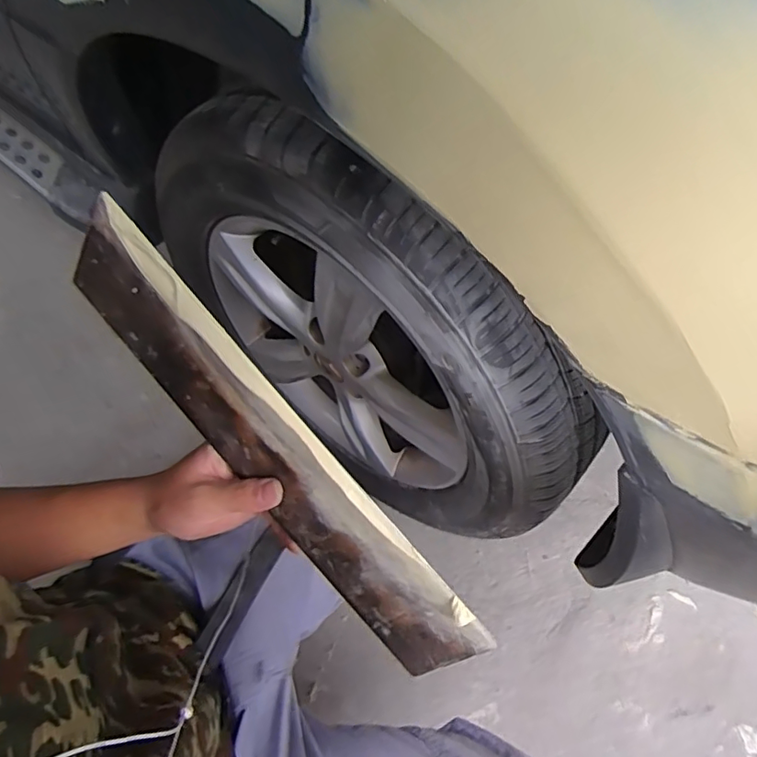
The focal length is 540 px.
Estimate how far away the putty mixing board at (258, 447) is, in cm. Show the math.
Edge pixels: (85, 235), (458, 662)
Physical size ≈ 37.4 cm
Size in pixels = √((458 - 85)² + (662 - 235)²) = 567 px
Distance from the camera = focal length · physical size / size in pixels = 540 · 37.4 / 567 = 35.6 cm
